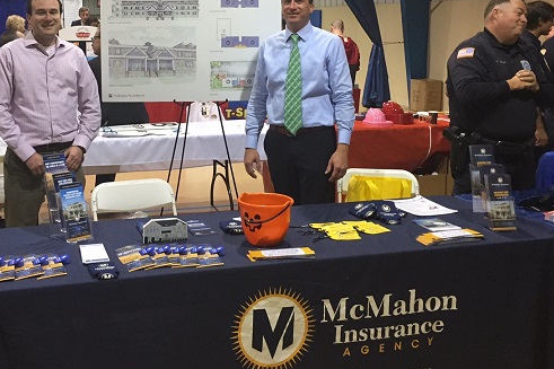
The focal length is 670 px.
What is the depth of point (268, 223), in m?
1.96
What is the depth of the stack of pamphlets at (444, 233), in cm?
205.5
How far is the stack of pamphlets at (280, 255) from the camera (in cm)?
189.4
